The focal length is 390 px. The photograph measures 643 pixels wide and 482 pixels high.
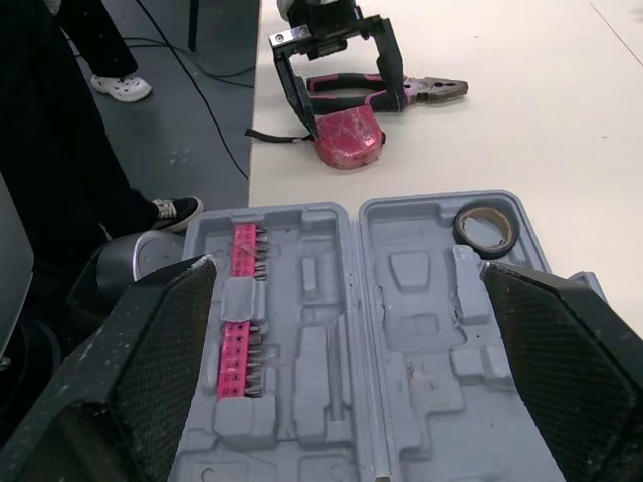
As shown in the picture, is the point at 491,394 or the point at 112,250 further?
the point at 112,250

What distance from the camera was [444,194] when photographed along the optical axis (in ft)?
0.942

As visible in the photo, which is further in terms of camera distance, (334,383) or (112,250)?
(112,250)

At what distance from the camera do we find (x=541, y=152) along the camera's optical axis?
334 millimetres

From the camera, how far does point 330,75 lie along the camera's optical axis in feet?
1.263

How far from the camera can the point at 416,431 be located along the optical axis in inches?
8.22

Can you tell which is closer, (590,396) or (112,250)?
(590,396)

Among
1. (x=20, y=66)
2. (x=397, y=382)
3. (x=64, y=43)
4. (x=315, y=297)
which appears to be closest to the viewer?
(x=397, y=382)

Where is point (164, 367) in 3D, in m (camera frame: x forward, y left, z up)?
(0.067, 0.027, -0.021)

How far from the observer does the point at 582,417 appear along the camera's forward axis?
0.065 meters

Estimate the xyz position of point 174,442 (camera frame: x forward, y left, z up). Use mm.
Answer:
(72, 27, -36)

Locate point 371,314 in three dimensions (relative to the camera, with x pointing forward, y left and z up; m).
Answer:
(0.242, -0.030, -0.042)

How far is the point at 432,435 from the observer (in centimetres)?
21.9

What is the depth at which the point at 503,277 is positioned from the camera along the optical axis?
9.2 cm

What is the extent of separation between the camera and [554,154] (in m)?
0.332

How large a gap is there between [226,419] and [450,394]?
0.422 ft

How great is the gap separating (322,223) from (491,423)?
0.545 ft

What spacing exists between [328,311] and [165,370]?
0.652 feet

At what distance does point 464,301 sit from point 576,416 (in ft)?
0.614

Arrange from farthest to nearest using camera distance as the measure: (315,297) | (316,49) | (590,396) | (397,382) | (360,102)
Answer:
1. (360,102)
2. (316,49)
3. (315,297)
4. (397,382)
5. (590,396)

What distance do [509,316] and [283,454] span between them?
0.577 ft

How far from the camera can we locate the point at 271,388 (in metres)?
0.230

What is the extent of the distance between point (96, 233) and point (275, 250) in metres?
0.644
